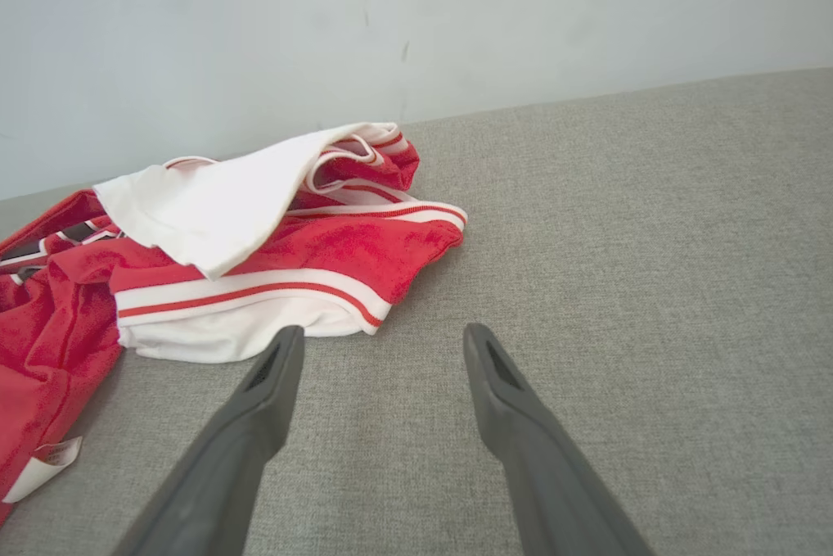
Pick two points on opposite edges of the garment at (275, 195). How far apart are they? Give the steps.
Actual size: about 14.3 cm
Endpoints: (131, 237), (416, 155)
Size in the image = sqrt((416 - 131)^2 + (237 - 155)^2) = 297 px
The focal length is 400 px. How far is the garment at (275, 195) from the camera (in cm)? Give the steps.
Distance = focal length * actual size / size in the image = 400 * 14.3 / 297 = 19.3 cm
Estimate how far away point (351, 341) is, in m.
0.185
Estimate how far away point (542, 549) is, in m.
0.062
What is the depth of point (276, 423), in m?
0.082
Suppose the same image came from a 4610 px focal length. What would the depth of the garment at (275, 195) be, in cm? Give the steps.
Distance = focal length * actual size / size in the image = 4610 * 14.3 / 297 = 222.0 cm
